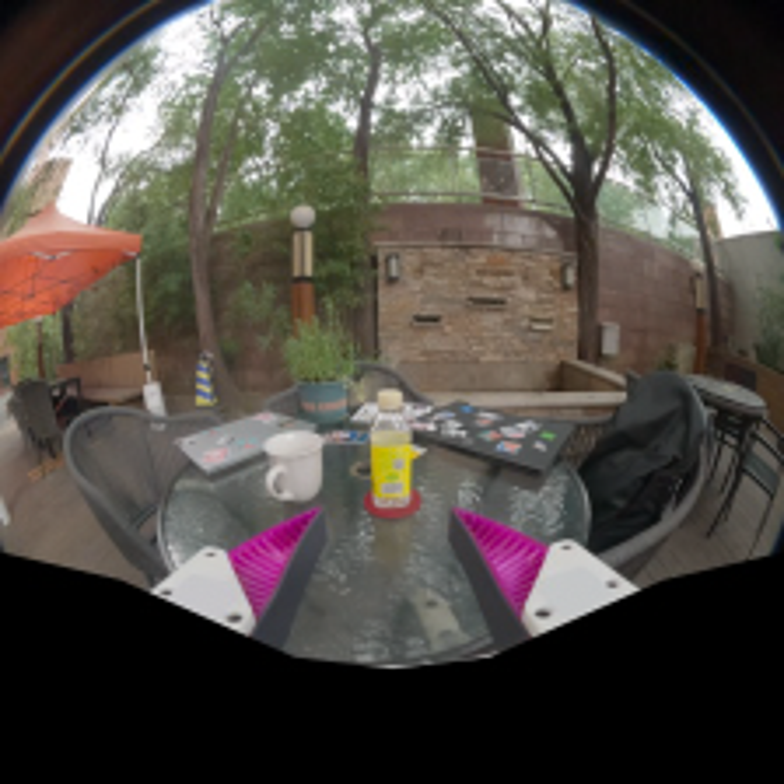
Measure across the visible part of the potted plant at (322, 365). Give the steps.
Physical size ≈ 17.1 cm
Edge pixels: (288, 365), (351, 365)
Apparent size = 351 − 288 = 63 px
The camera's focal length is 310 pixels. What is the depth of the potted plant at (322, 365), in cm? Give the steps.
Distance = focal length × physical size / apparent size = 310 × 17.1 / 63 = 84.1 cm
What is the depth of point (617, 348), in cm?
340.2
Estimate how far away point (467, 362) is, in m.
3.466
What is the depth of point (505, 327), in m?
3.362
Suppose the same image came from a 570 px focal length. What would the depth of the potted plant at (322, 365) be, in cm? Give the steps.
Distance = focal length × physical size / apparent size = 570 × 17.1 / 63 = 154.7 cm
